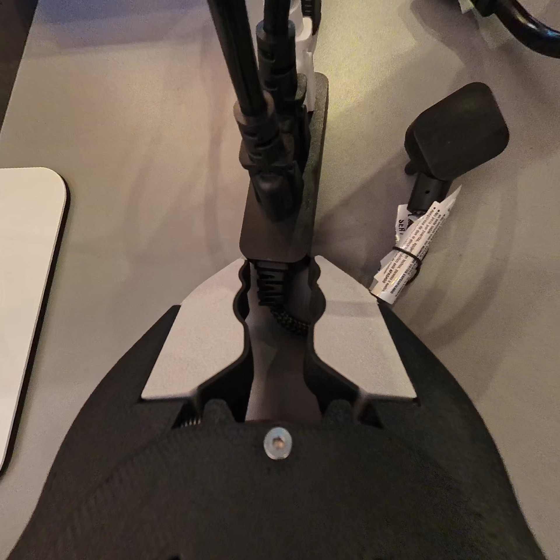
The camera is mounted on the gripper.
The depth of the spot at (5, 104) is 20.5 centimetres.
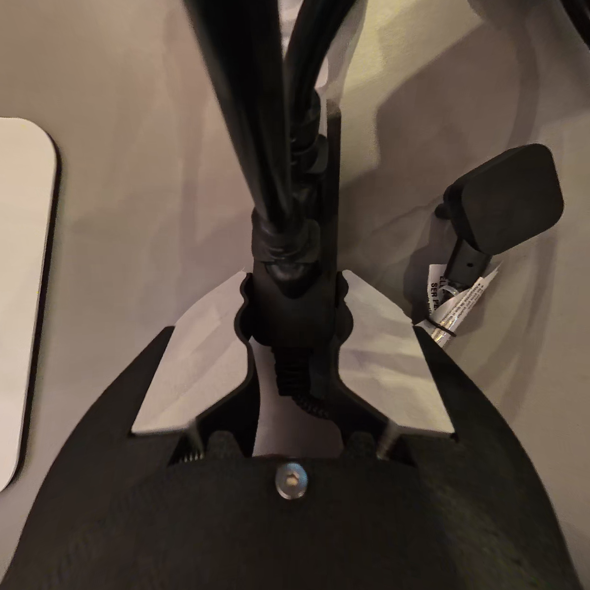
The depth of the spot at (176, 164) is 15.6 centimetres.
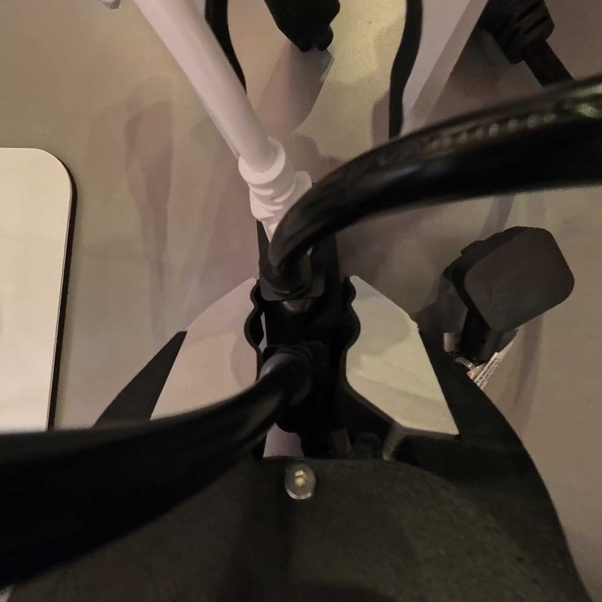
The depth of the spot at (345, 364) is 7.7 centimetres.
